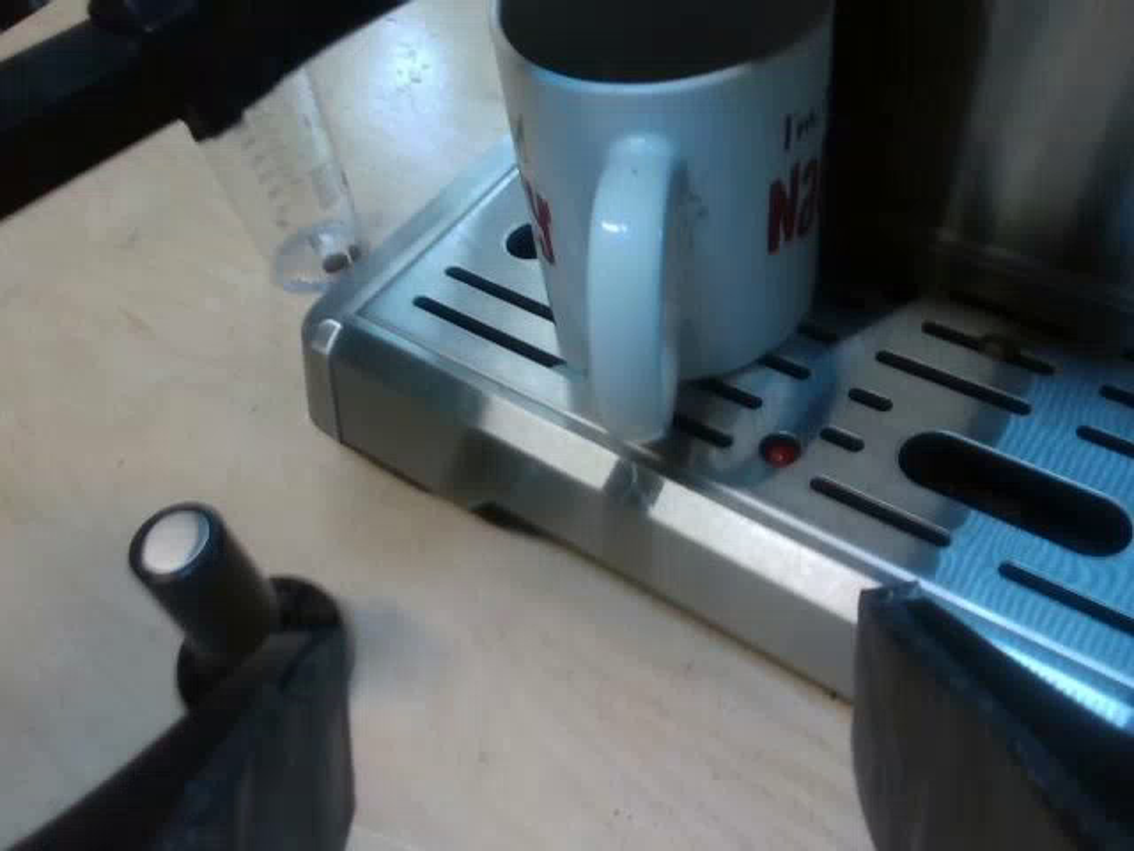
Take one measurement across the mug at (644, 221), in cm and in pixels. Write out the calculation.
True size ≈ 7.6 cm
Edges: (532, 221), (819, 221)
Size in the image = 819 − 532 = 287 px
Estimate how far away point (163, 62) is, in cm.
18.5
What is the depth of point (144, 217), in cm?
47.7
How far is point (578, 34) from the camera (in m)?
0.260
